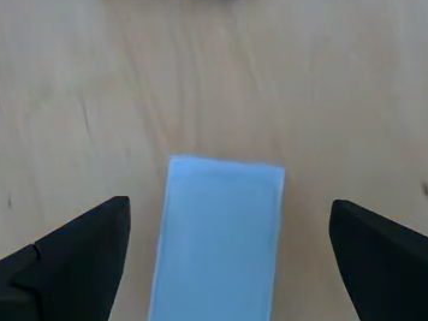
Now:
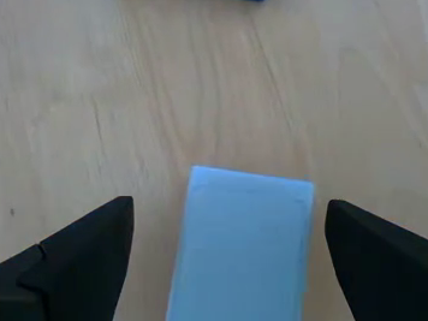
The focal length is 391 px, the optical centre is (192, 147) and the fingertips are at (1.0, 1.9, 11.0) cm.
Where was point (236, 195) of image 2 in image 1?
[212, 183]
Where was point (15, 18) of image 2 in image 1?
[2, 19]
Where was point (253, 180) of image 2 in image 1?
[228, 168]
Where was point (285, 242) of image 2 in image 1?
[257, 225]
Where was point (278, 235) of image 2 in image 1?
[251, 221]
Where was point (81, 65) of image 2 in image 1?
[67, 62]
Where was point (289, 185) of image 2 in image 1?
[262, 171]
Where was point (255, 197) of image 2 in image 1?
[229, 185]
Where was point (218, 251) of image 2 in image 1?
[196, 236]
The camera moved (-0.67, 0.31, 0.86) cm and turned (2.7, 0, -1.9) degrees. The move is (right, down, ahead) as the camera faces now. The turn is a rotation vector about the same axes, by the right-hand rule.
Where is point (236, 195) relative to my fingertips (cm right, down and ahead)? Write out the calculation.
Same point in image 1: (212, 183)
Lens distortion: small
Without the rotation = (212, 183) rotated by (-2.7, 0, 1.9) degrees = (211, 202)
Disparity in x = 211 - 236 = -25 px
Pixels from centre = 211 - 192 = 19 px
Depth = (focal length × move right - pixels from centre × move ahead) / disparity = (391 × (-0.67) - 19 × 0.86) / (-25) = (-261.97 - 16.34) / (-25) = -278.31 / (-25) = 11.1 cm
Right of the camera = (x - centre x) × depth / focal length = (236 - 192) × 11.1 / 391 = 1.2 cm
Down from the camera = (y - centre y) × depth / focal length = (195 - 147) × 11.1 / 391 = 1.4 cm
Offset = (right, down, depth) - fingertips = (1.2, 1.4, 11.1) - (1.0, 1.9, 11.0) = (0.2, -0.5, 0.1) cm
Would closing now pinch that exact spot? yes
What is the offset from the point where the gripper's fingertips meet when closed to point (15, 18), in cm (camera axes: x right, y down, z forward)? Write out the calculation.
Same point in image 1: (2, 19)
Lens distortion: small
Without the rotation = (2, 19) rotated by (-2.7, 0, 1.9) degrees = (9, 33)
Disparity in y = 33 - 18 = 15 px
Pixels from centre = 33 - 147 = -114 px
Depth = (focal length × move down - pixels from centre × move ahead) / disparity = (391 × 0.31 - (-114) × 0.86) / 15 = (121.21 - (-98.04)) / 15 = 219.25 / 15 = 14.6 cm
Right of the camera = (x - centre x) × depth / focal length = (15 - 192) × 14.6 / 391 = -6.6 cm
Down from the camera = (y - centre y) × depth / focal length = (18 - 147) × 14.6 / 391 = -4.8 cm
Offset = (right, down, depth) - fingertips = (-6.6, -4.8, 14.6) - (1.0, 1.9, 11.0) = (-7.6, -6.7, 3.6) cm
Would closing now pinch that exact spot? no
